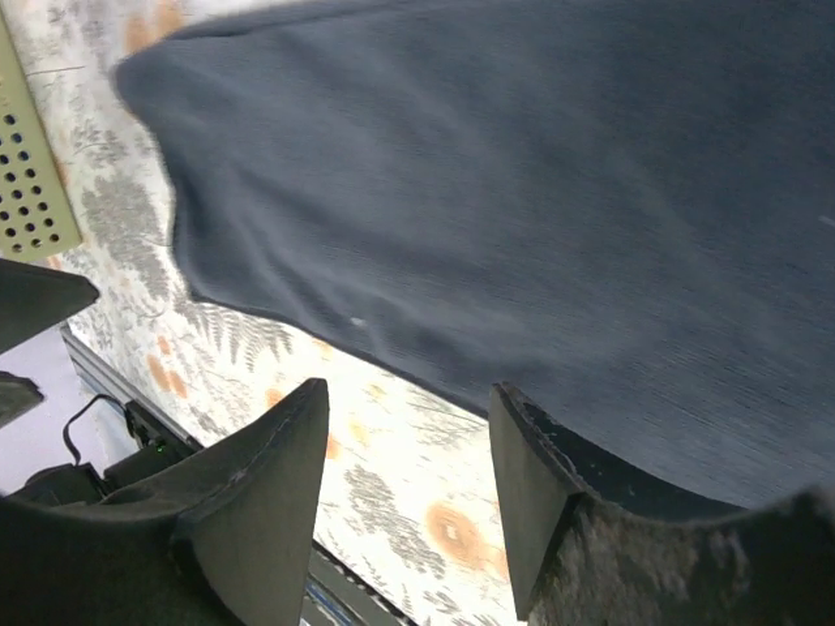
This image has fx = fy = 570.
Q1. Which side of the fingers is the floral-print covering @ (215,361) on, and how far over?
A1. 5.8 inches to the left

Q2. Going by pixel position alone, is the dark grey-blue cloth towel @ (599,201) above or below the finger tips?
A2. above

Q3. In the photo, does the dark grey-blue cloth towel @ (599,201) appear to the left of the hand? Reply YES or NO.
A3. NO

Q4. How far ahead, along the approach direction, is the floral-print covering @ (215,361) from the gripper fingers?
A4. 6.5 inches

